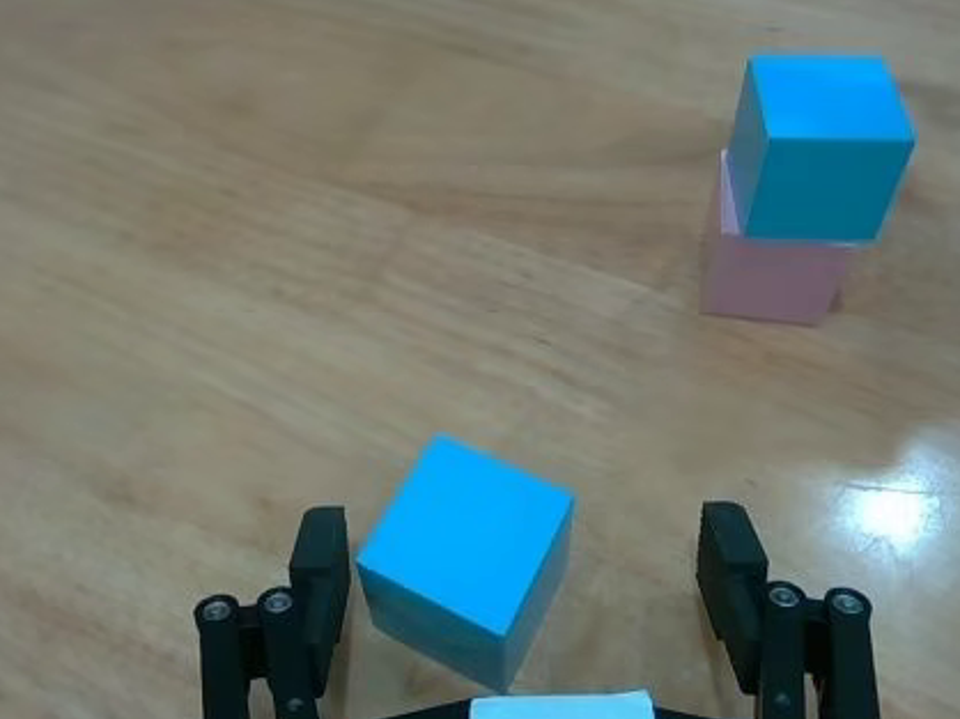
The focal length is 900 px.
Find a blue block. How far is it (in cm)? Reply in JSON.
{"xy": [460, 563], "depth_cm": 15.7}
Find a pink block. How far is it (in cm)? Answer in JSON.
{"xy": [770, 281], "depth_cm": 21.7}
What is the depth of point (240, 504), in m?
0.200
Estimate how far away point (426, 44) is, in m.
0.314
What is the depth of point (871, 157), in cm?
18.6
